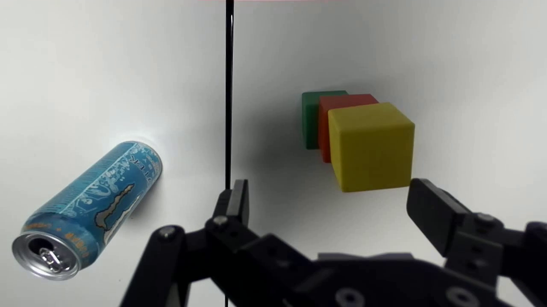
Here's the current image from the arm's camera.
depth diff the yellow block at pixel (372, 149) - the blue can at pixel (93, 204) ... -0.066 meters
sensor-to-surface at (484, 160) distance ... 0.361 meters
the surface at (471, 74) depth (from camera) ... 0.315 meters
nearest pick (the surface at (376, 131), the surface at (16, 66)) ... the surface at (376, 131)
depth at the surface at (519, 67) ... 0.309 meters
